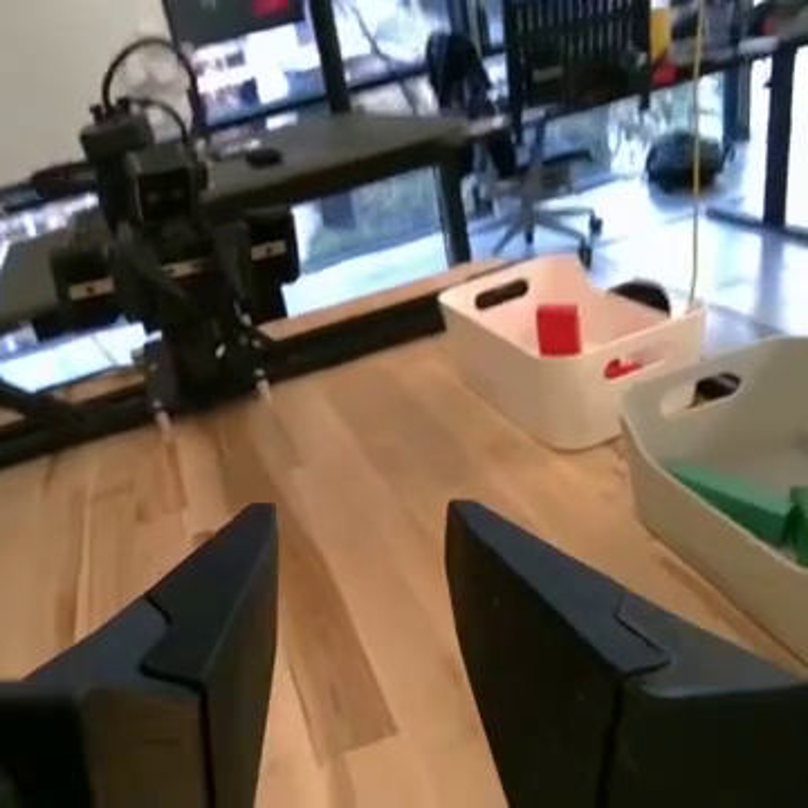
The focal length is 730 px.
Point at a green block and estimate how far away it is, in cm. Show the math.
Pixel: (759, 508)
Edges: (667, 466), (789, 527)
Size in the image = √((789 − 667)² + (527 − 466)²) = 136 px
Actual size ≈ 7.9 cm
Distance from the camera = focal length × actual size ÷ size in the image = 730 × 7.9 ÷ 136 = 42.4 cm
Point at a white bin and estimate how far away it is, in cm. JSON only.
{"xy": [553, 391], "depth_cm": 51.6}
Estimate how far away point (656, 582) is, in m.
0.410
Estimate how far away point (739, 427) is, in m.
0.467
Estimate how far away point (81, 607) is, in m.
0.511
